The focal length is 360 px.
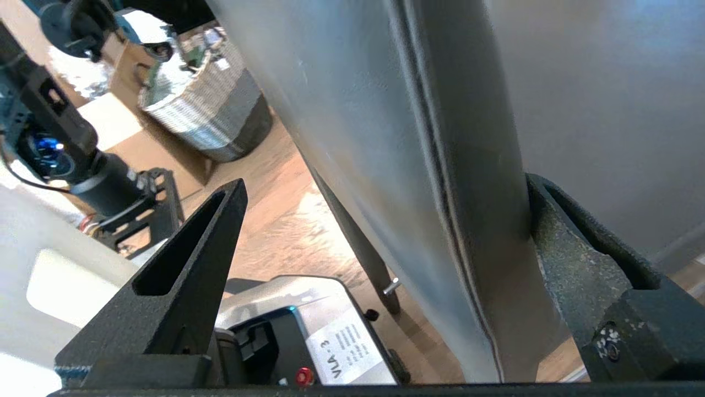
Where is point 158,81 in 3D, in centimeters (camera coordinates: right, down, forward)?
(-69.3, -41.6, 124.4)

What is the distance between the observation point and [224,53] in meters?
1.206

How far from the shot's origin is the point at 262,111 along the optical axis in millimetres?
1419

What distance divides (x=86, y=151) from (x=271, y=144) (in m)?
0.992

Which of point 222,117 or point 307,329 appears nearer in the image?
point 307,329

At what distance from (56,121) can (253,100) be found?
992 mm

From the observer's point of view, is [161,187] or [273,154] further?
[273,154]

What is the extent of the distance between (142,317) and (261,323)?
0.535 metres

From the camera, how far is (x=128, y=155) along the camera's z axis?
3.940 feet

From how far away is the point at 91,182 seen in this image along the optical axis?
45.4 cm

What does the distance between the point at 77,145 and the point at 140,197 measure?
0.100 metres

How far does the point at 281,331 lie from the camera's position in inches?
21.74

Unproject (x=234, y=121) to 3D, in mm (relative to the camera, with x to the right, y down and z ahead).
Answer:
(-433, -284, 1277)

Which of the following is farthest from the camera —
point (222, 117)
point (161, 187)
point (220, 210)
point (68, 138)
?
point (222, 117)

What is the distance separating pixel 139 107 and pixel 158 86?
129mm

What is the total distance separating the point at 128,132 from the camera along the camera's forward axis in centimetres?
116.2

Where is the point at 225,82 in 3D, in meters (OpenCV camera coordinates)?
(-0.446, -0.403, 1.221)

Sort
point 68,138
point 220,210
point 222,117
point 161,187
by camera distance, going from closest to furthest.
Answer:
point 220,210, point 68,138, point 161,187, point 222,117

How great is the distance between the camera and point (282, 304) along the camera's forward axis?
57.2 cm

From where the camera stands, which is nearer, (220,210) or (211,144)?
(220,210)

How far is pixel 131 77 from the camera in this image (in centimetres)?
117.0

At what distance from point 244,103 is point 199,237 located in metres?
1.328

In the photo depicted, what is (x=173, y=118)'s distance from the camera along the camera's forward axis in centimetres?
114.9
